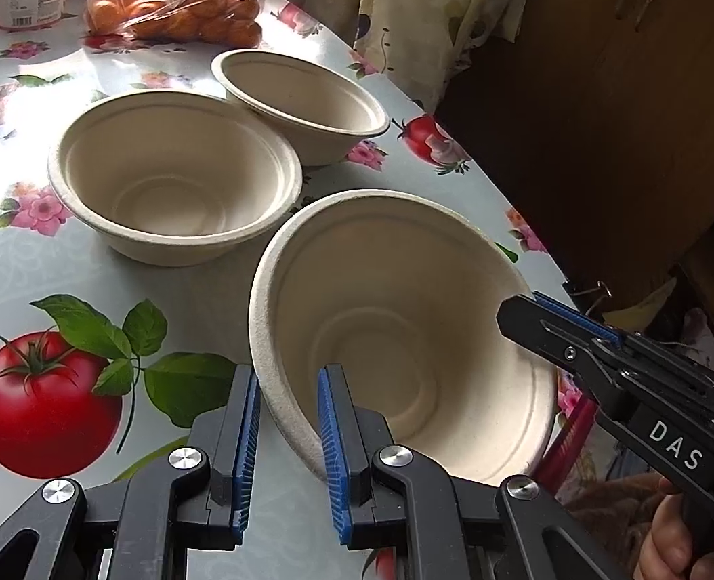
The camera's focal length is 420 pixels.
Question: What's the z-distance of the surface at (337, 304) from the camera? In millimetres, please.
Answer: 178 millimetres

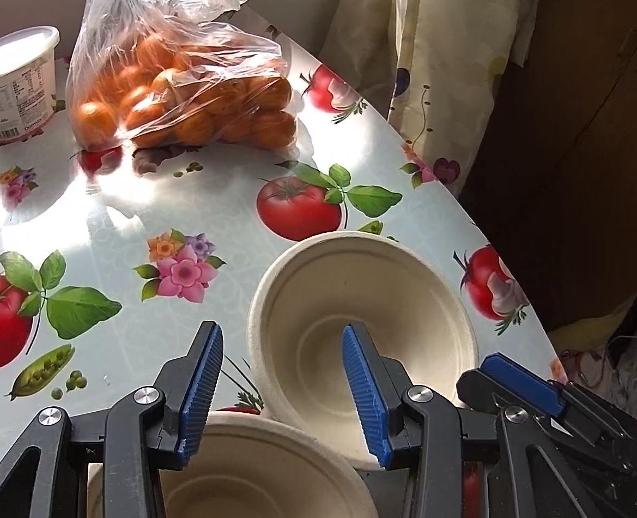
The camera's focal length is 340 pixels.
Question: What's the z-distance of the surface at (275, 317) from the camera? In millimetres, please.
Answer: 167 millimetres

